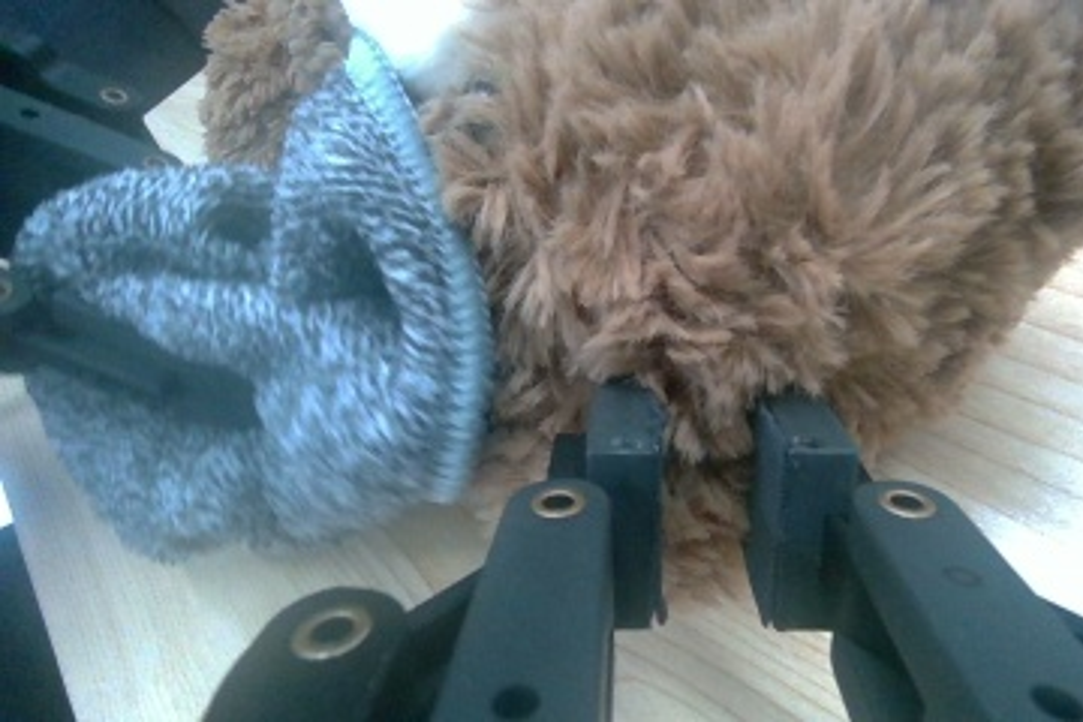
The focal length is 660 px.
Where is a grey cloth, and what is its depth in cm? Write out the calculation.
Pixel: (293, 272)
Edges: (185, 170), (342, 534)
Size in the image = sqrt((342 - 185)^2 + (534 - 170)^2) = 396 px
Real size ≈ 7.1 cm
Distance = focal length * real size / size in the image = 660 * 7.1 / 396 = 11.8 cm
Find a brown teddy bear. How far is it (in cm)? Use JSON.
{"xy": [777, 191], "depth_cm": 8.0}
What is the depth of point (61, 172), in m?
0.137
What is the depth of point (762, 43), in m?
0.079
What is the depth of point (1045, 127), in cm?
7.9
